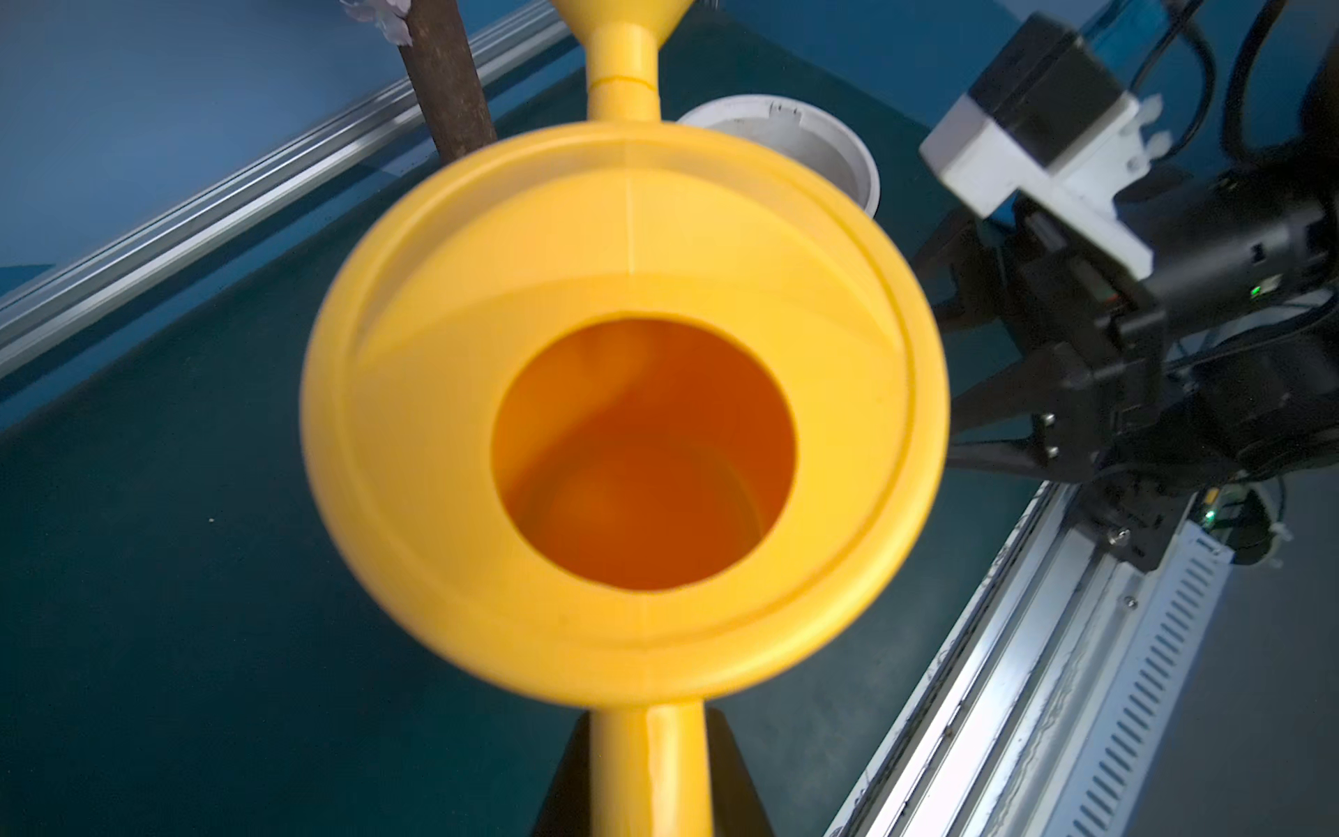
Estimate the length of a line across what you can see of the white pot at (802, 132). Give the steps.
Actual size ≈ 14.3 cm
Edge pixels: (717, 99), (879, 179)
Size in the image = sqrt((879 - 717)^2 + (179 - 99)^2) = 181 px
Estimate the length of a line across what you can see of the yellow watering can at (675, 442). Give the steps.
Actual size ≈ 7.8 cm
Edge pixels: (388, 212), (871, 600)
Size in the image = sqrt((871 - 388)^2 + (600 - 212)^2) = 620 px
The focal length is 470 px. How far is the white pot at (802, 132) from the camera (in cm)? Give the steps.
Depth = focal length * actual size / size in the image = 470 * 14.3 / 181 = 37.1 cm
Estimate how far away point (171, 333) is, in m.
0.45
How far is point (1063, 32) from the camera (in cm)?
15.0
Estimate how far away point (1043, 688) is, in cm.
35.0
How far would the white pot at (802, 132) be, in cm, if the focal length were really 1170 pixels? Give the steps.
Depth = focal length * actual size / size in the image = 1170 * 14.3 / 181 = 92.4 cm
